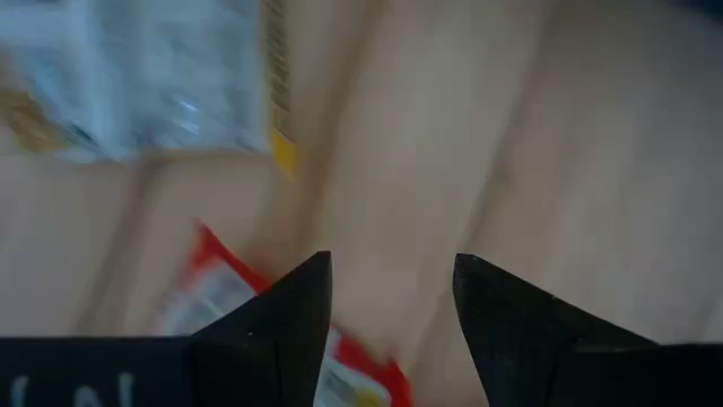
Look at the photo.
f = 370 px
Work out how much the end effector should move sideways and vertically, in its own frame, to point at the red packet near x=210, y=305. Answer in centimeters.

8.3 centimeters left, 4.8 centimeters down

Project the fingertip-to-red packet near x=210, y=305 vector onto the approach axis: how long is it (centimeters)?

5.0 centimeters

